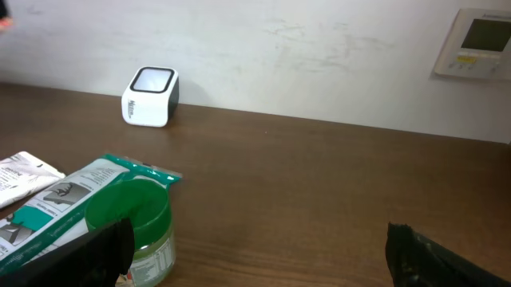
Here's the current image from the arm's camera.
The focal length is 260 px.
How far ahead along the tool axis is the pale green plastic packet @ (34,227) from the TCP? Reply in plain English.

In the pointing direction, the distance still to close between the jaws and the pale green plastic packet @ (34,227) is 131 millimeters.

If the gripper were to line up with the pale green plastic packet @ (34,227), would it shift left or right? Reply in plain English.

The lateral correction needed for the pale green plastic packet @ (34,227) is to the left.

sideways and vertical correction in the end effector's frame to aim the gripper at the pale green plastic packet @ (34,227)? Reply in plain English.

Aligning the claw with the pale green plastic packet @ (34,227) in the gripper frame takes 227 millimeters left and 119 millimeters down.

